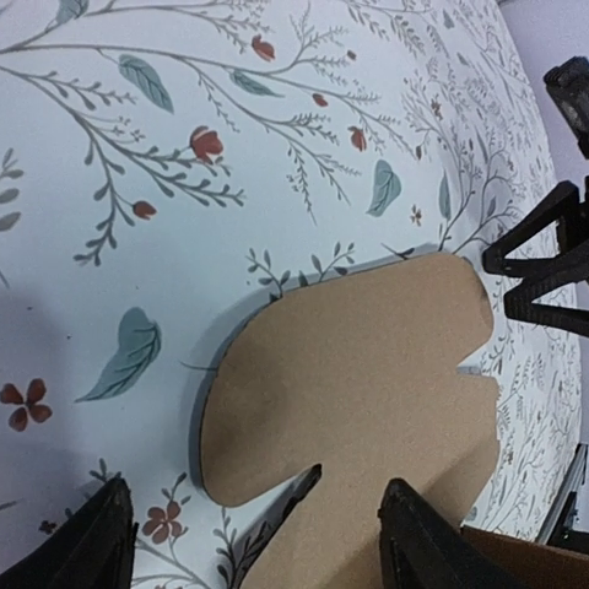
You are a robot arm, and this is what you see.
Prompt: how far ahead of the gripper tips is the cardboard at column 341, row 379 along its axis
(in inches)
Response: Approximately 2.1in

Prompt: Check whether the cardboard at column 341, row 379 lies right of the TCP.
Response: Yes

